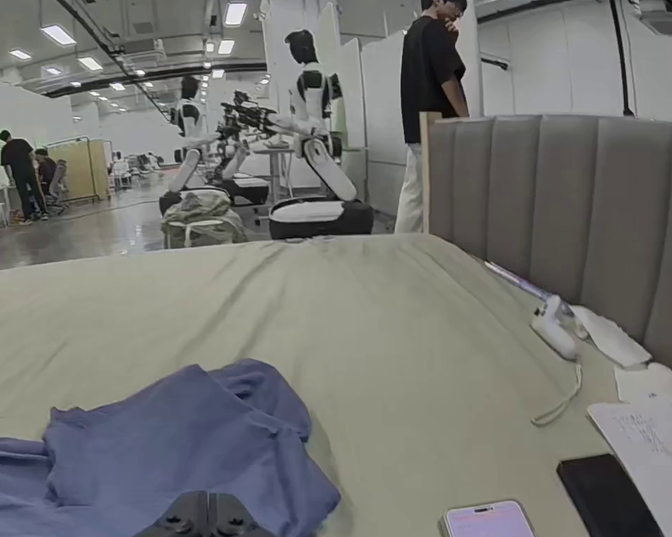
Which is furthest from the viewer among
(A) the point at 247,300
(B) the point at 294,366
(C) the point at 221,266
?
(C) the point at 221,266

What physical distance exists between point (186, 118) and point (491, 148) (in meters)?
3.430

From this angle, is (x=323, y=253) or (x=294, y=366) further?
(x=323, y=253)

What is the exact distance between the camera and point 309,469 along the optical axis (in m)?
0.275

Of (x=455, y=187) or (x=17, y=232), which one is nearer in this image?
(x=455, y=187)

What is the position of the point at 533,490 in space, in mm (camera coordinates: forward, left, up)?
(296, -189, -178)

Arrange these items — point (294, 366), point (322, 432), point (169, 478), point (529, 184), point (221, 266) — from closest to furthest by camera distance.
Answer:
point (169, 478)
point (322, 432)
point (294, 366)
point (529, 184)
point (221, 266)

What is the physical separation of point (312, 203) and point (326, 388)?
236.0 centimetres

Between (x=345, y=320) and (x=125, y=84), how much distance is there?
27.563 feet

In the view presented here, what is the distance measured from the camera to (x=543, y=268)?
78.0 cm

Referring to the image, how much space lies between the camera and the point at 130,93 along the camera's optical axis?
695.3 cm

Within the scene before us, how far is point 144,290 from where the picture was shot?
2.373ft

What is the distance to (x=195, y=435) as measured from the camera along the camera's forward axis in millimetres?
316

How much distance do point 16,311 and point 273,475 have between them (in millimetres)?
678

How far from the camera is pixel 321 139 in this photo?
266.5cm

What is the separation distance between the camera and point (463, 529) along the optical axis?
0.826ft

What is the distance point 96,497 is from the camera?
0.233 metres

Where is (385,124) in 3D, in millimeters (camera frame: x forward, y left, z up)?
(3890, -554, 1421)

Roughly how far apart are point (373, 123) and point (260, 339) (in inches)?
157.98

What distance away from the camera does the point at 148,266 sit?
2.957ft

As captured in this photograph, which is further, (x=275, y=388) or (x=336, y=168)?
(x=336, y=168)

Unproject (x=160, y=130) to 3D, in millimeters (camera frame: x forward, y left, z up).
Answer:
(7279, 3351, 2925)

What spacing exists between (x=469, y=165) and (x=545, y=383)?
0.681 m
